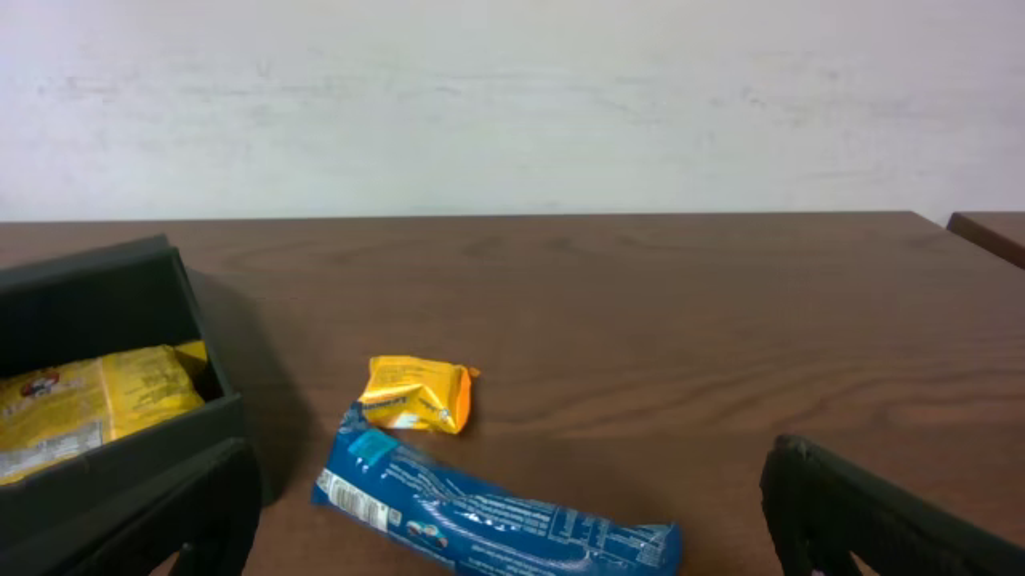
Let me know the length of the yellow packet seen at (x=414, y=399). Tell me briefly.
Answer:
2.4 inches or so.
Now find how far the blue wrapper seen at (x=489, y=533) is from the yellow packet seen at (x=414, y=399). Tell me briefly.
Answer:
Close to 4.2 inches.
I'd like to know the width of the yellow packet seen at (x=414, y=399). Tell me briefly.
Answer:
The yellow packet seen at (x=414, y=399): about 1.6 inches.
